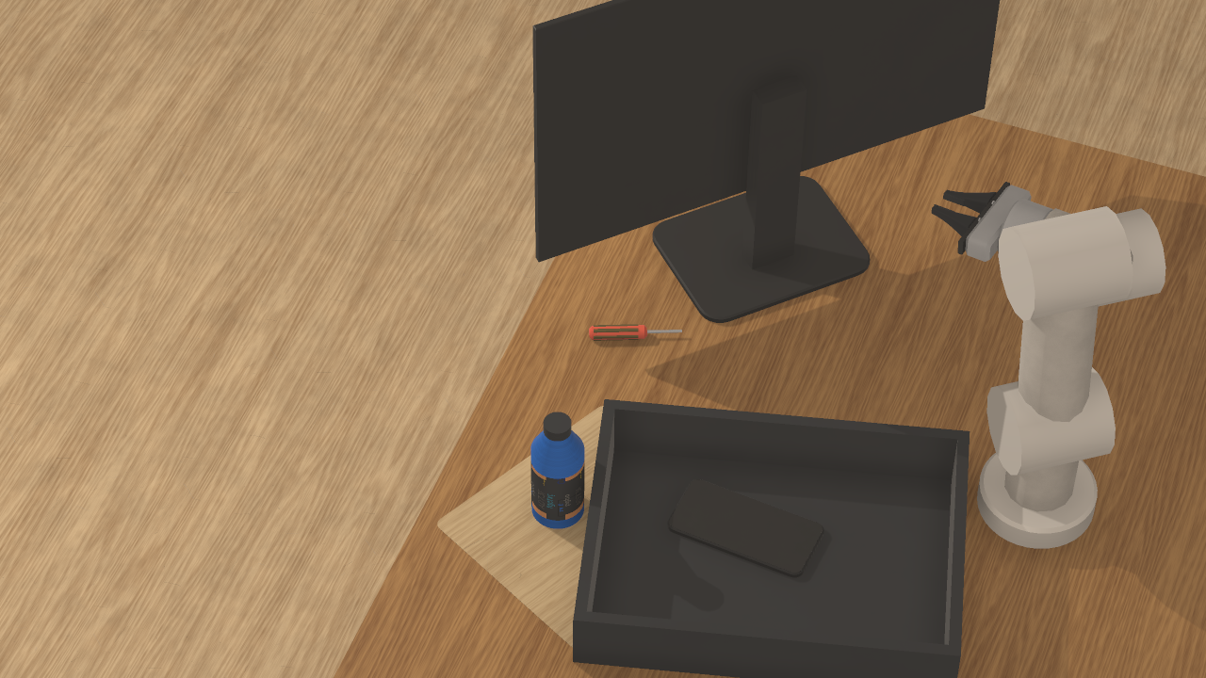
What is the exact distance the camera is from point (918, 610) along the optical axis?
3.29 metres

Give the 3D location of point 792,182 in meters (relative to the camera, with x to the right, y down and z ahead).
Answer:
(0.216, -0.179, 3.522)

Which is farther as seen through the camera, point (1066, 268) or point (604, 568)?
point (604, 568)

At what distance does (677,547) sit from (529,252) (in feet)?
4.65

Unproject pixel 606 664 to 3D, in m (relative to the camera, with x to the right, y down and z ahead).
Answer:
(0.003, 0.342, 3.245)

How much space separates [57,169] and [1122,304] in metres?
1.91

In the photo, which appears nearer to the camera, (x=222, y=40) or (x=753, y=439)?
(x=753, y=439)

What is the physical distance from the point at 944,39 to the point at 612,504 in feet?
2.15

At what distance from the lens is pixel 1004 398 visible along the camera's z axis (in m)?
3.25

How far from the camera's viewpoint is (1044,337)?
316.1 centimetres

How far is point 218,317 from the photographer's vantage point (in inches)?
181.60

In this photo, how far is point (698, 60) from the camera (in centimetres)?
334.3

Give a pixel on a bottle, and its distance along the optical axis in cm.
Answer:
(557,474), 329.2 cm

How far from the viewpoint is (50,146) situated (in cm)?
484.5

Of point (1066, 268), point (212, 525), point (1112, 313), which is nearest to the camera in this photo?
point (1066, 268)

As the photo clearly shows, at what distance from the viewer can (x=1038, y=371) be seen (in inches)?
125.80

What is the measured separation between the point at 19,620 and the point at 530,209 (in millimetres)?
1043

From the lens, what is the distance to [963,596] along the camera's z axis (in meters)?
3.31
